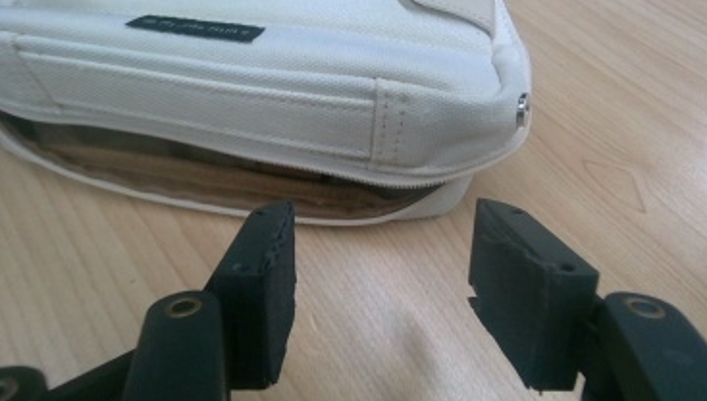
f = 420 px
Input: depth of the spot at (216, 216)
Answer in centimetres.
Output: Estimated at 16.7 centimetres.
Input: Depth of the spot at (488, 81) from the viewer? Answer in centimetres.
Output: Roughly 13.0 centimetres.
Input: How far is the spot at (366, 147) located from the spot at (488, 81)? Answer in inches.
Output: Somewhere around 1.7 inches.
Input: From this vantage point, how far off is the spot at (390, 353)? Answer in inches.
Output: Maybe 5.6 inches.
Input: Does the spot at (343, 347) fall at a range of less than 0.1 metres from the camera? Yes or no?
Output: no
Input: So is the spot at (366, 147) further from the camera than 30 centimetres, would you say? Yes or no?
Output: no
